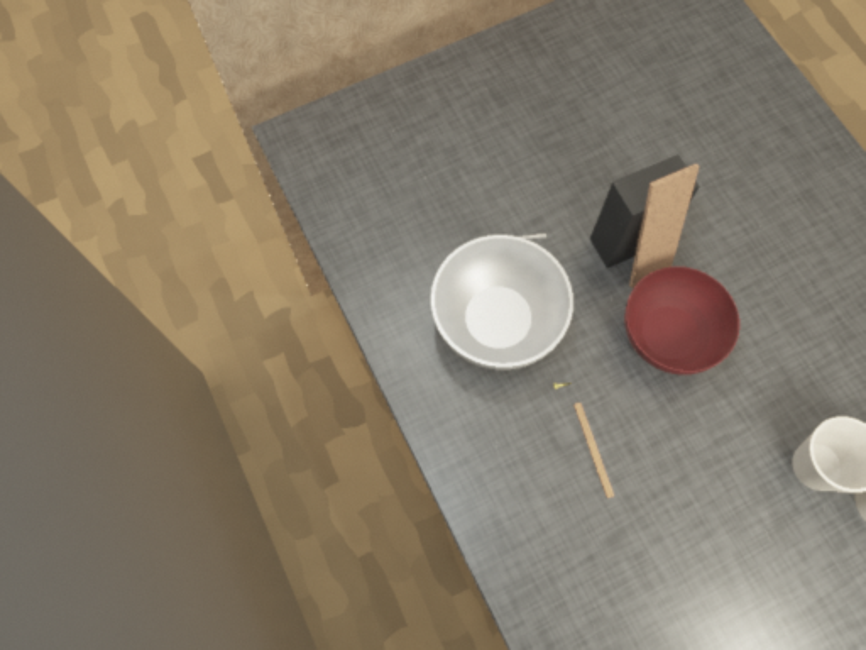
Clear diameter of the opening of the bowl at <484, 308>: 171 mm
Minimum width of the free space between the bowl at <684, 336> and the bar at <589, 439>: 95 mm
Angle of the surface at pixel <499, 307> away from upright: 90°
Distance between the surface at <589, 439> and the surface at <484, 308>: 220 mm
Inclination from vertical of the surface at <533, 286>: 50°
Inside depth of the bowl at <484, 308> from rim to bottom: 65 mm
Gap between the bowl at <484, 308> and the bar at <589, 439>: 76 mm
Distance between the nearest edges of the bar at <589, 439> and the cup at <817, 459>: 226 mm
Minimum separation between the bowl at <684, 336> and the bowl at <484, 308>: 69 mm
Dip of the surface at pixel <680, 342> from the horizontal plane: 0°
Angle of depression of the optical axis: 70°
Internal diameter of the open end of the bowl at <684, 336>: 139 mm
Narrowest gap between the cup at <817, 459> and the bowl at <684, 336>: 129 mm
